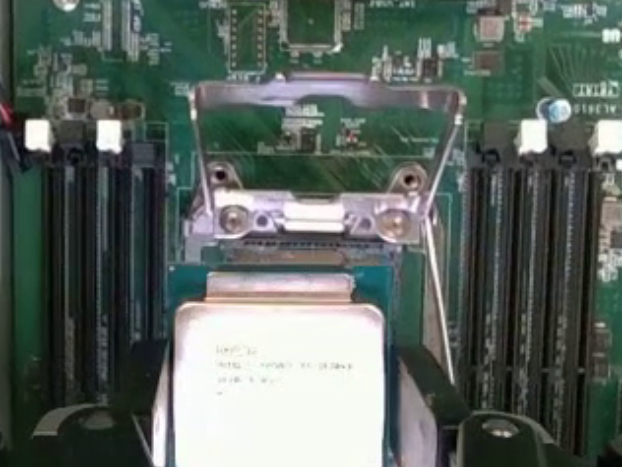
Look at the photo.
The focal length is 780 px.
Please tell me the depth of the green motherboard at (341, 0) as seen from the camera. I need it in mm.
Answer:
221 millimeters.
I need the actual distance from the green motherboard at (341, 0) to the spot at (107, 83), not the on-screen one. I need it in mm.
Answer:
73 millimeters.
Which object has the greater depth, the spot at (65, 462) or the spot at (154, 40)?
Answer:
The spot at (154, 40).
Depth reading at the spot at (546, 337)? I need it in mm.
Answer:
237 millimeters.
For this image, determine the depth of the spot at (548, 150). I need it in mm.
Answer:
217 millimeters.
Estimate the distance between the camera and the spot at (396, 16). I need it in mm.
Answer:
222 millimeters.
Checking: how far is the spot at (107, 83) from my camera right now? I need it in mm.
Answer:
223 millimeters.
